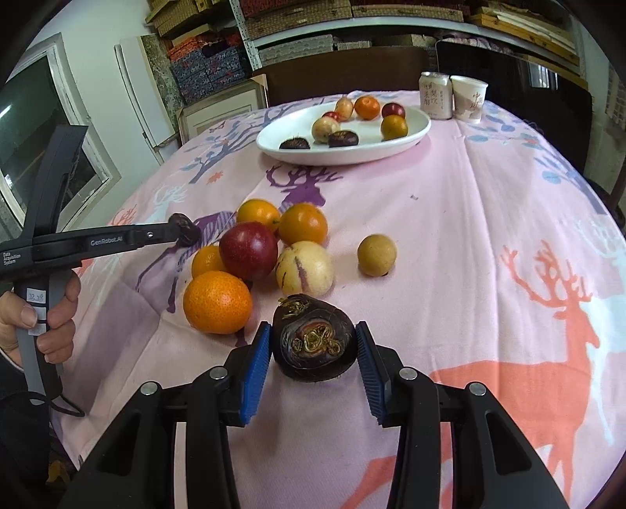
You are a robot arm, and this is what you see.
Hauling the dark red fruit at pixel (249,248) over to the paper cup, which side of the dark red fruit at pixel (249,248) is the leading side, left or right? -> right
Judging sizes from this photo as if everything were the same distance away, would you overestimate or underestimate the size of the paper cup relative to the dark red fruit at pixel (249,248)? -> underestimate
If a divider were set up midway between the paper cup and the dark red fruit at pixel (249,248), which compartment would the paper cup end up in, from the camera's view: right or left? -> right
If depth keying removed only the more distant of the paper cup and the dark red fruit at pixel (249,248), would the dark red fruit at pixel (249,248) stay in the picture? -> yes
